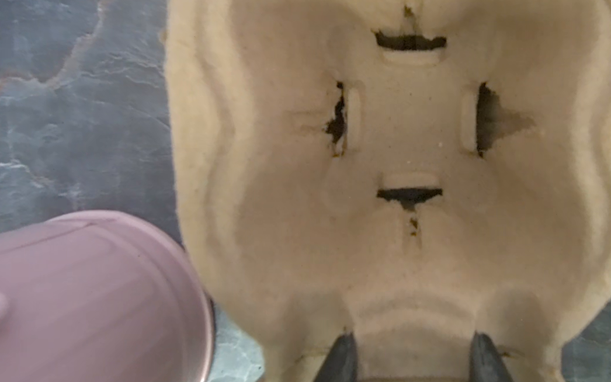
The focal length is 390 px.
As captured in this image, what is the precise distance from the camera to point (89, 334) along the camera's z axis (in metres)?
0.132

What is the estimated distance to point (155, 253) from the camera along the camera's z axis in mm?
168

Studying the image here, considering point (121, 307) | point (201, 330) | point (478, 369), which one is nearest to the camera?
point (478, 369)

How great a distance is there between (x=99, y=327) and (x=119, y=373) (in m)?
0.014

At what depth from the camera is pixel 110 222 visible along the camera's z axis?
0.173 meters

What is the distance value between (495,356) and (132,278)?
11.9cm

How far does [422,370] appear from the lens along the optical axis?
9.0 cm

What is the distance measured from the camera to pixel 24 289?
0.125 metres

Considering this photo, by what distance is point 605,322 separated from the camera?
14.0 cm

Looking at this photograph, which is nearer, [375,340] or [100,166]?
[375,340]

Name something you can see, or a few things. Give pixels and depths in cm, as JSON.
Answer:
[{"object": "pink cup", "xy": [24, 343], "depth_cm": 11.6}]

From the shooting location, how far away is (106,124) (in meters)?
0.180

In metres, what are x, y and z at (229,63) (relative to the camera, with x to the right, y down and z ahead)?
(-0.014, -0.024, 0.084)

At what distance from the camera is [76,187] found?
0.610ft

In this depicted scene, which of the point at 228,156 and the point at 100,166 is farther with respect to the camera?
the point at 100,166

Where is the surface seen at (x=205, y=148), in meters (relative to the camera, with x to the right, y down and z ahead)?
(-0.019, -0.009, 0.086)

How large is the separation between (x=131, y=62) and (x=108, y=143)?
32mm

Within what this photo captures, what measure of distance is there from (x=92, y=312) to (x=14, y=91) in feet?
0.337
